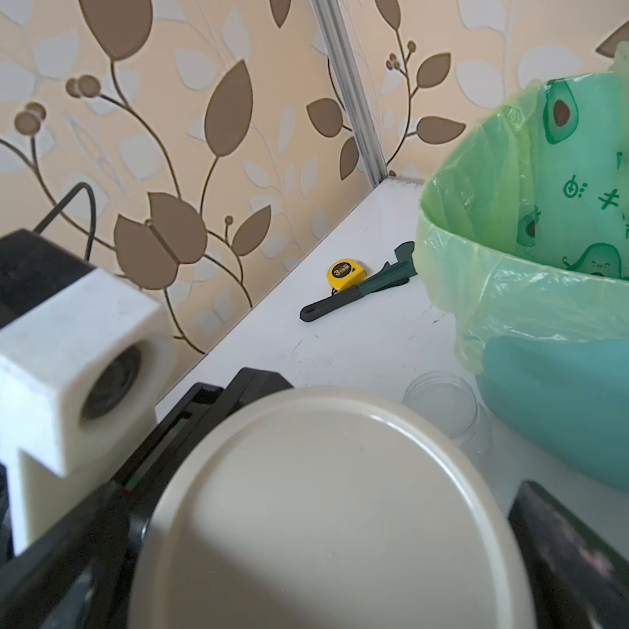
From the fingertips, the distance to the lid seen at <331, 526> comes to 0.009 m.
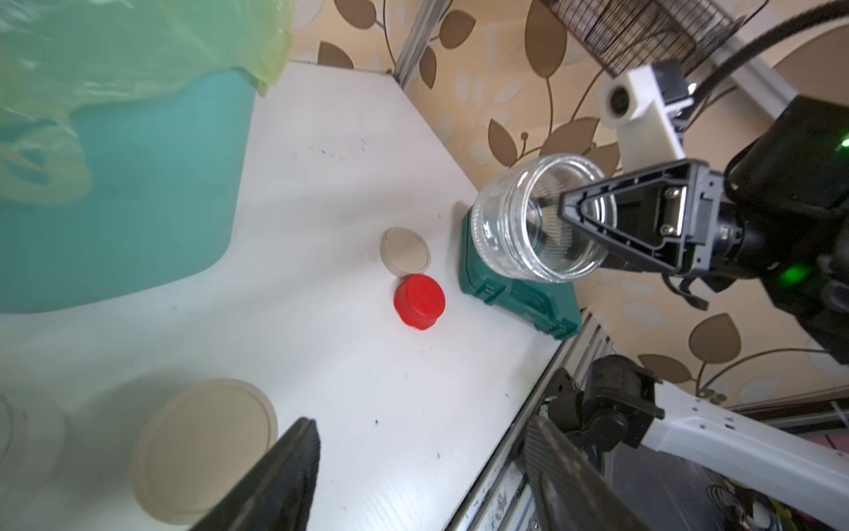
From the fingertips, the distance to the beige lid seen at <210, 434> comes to 0.183 m.
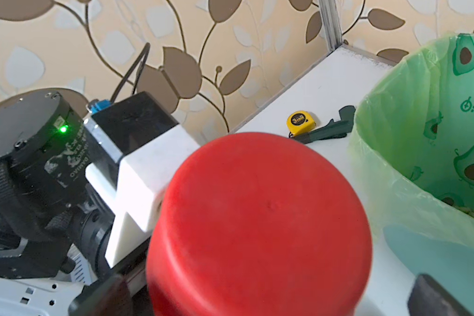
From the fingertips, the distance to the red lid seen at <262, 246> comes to 0.021 m.
